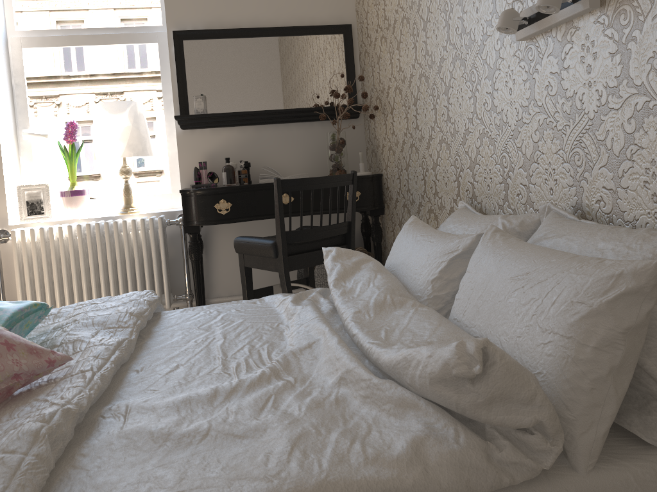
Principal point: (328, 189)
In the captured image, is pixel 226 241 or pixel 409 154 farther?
pixel 226 241

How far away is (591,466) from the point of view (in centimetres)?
81

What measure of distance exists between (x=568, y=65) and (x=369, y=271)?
75 cm

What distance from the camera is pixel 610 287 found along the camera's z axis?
0.85 meters

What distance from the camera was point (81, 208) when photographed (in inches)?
129

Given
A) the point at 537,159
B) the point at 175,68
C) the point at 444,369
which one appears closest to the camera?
the point at 444,369

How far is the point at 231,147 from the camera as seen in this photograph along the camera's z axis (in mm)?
3357

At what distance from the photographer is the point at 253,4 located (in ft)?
11.0

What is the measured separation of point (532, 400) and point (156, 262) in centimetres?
267

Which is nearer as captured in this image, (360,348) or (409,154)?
(360,348)

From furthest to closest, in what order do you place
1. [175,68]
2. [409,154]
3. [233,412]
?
[175,68], [409,154], [233,412]

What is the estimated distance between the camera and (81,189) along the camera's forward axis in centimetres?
346

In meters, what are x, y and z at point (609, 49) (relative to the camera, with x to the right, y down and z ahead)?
(0.61, -0.30, 1.22)

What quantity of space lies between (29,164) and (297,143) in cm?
161

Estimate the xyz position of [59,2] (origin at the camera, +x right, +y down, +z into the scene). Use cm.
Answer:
(-164, -114, 344)

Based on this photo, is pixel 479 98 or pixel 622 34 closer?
pixel 622 34

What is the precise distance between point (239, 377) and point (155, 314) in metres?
0.68

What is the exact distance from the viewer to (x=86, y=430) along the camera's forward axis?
94 centimetres

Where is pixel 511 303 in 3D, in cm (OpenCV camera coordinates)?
(33, 21, 103)

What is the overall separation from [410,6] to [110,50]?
1.97 metres

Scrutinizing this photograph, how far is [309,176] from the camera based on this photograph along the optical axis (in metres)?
3.44

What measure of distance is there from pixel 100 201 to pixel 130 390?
257cm

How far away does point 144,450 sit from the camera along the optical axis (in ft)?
2.85
